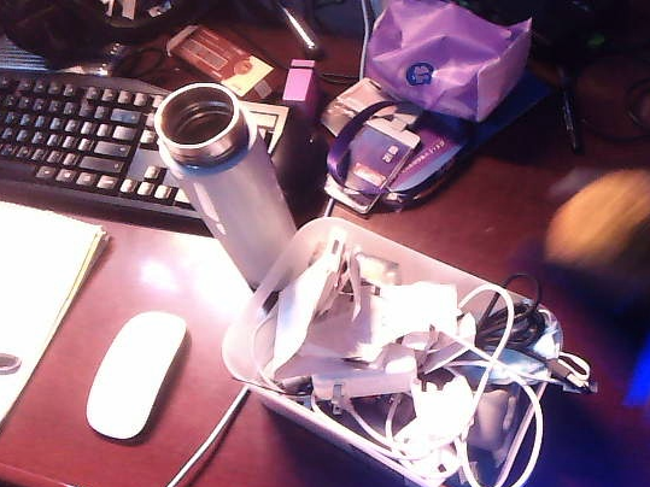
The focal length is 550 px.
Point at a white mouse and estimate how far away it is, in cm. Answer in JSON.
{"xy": [130, 374], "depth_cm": 48.3}
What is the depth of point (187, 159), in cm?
35.2
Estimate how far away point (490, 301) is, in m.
0.411
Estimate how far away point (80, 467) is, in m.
0.463
